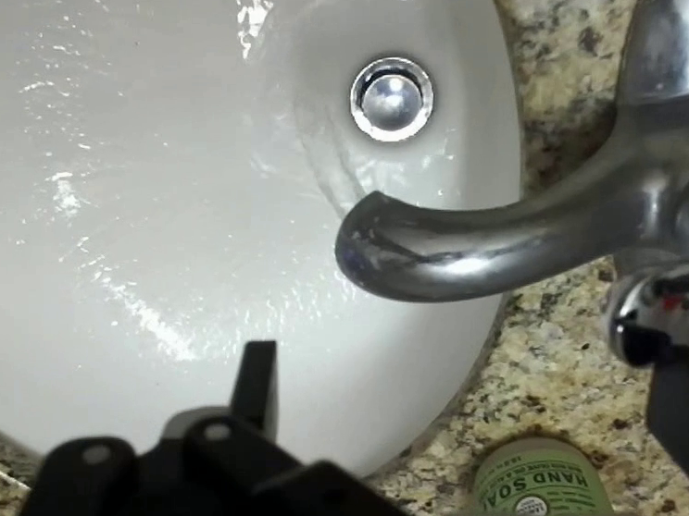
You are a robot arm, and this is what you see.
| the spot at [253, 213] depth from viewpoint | 45.5 cm |
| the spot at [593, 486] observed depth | 33.1 cm |
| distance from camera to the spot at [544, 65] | 27.5 cm |
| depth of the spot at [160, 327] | 46.0 cm |
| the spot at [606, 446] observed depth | 36.9 cm |
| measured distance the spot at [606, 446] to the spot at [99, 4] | 37.4 cm |
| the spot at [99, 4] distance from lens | 38.7 cm |
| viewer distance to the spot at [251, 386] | 13.2 cm |
